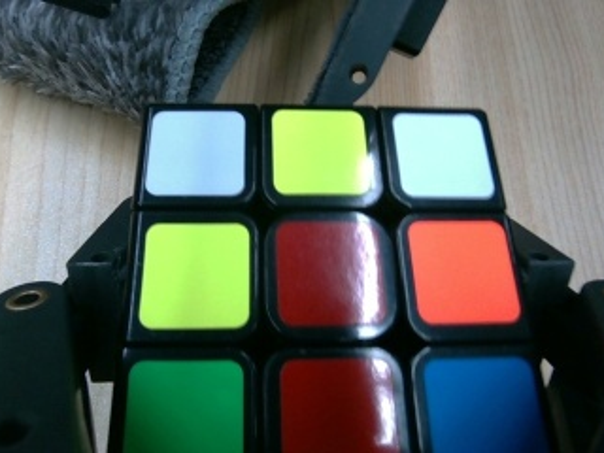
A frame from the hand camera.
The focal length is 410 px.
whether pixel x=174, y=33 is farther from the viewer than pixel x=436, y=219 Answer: yes
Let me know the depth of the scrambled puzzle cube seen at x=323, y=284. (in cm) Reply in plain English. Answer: It's 5 cm away.
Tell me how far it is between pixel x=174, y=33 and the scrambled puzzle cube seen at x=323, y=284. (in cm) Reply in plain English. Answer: ~7 cm
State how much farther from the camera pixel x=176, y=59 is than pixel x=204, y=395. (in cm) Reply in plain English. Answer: Pixel x=176, y=59 is 5 cm farther back.
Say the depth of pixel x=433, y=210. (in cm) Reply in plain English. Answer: The depth is 6 cm.
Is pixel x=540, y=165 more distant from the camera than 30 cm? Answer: no
